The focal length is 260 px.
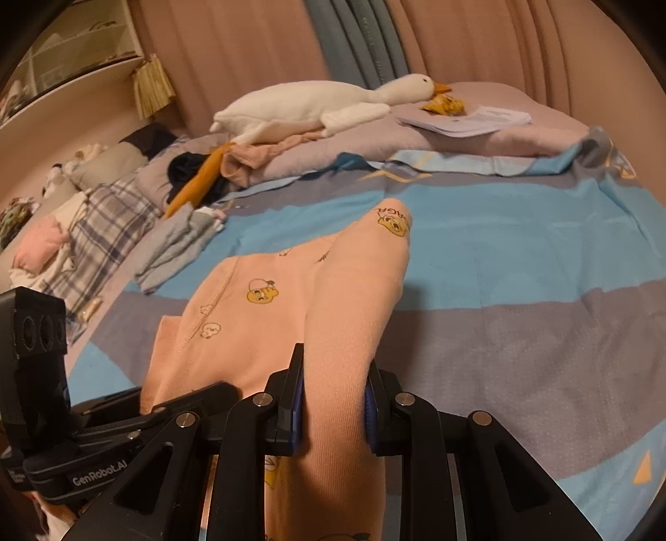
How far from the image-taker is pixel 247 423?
65 millimetres

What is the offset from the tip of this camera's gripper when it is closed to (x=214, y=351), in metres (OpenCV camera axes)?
(-0.074, 0.004, 0.015)

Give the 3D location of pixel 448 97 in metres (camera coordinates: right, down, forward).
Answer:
(0.344, -0.560, 0.552)

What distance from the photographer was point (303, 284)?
0.559 ft

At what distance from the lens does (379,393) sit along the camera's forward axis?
8.3cm

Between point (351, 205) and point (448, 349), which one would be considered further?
point (351, 205)

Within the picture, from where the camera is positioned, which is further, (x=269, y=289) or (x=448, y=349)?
(x=448, y=349)

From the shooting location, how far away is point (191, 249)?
48.3cm

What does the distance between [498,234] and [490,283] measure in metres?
0.09

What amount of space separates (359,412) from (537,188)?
0.45 meters

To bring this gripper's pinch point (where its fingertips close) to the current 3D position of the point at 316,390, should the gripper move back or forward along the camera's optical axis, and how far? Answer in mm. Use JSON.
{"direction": "back", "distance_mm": 42}

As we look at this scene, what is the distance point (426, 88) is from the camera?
711 millimetres

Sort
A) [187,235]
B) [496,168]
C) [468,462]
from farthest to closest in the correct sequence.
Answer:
[187,235]
[496,168]
[468,462]

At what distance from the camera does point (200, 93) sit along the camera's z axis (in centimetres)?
110.9

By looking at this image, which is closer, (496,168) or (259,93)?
(496,168)

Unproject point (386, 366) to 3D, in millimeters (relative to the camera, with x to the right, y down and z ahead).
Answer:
(46, 67, 206)

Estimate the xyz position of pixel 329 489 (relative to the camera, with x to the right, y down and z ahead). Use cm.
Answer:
(-0.1, 7.3, 7.2)

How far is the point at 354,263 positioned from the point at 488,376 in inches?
5.79

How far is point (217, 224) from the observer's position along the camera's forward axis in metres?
0.52

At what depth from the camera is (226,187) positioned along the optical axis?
687mm

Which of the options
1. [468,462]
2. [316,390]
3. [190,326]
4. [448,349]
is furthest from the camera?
[448,349]

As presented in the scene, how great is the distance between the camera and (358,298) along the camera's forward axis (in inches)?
4.38

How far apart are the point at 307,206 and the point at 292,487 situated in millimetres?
429

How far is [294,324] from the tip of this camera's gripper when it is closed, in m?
0.04

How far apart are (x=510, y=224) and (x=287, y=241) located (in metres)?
0.33

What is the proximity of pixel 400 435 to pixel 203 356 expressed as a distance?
0.416 ft

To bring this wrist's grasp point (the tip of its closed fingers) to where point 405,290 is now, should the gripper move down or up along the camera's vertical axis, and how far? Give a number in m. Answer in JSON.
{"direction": "up", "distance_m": 0.033}
